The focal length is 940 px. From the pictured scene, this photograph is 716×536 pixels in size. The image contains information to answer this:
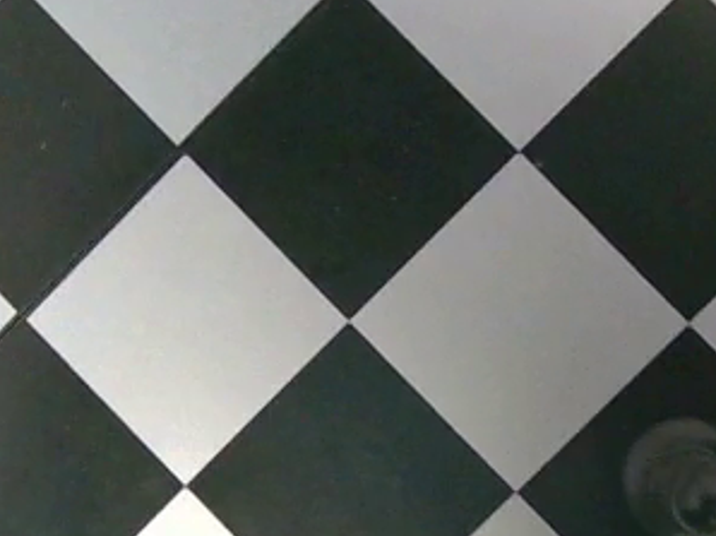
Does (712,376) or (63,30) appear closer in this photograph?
(712,376)

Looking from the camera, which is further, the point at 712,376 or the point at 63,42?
the point at 63,42

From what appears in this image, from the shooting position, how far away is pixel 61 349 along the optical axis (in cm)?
13.4

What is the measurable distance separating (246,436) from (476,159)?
1.88 inches

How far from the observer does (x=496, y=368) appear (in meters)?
0.122

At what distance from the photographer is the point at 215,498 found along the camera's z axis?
12.8 centimetres

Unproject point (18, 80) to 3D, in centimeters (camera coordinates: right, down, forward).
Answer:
(-4.5, -2.5, 13.9)

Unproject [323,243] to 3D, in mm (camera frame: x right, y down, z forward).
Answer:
(-4, -3, 128)

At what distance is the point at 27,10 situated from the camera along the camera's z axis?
0.457 feet

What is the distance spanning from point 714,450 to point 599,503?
17mm

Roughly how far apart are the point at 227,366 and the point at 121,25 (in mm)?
48

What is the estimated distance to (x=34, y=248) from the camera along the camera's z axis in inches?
5.36

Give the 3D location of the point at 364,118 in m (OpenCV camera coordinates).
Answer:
(0.001, -0.019, 0.129)

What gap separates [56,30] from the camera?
13.8 cm

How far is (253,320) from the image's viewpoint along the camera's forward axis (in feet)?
0.424

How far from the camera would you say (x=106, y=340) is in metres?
0.133

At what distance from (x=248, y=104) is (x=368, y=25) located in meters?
0.019

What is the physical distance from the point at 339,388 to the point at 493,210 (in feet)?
0.102

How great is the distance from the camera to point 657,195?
0.120m
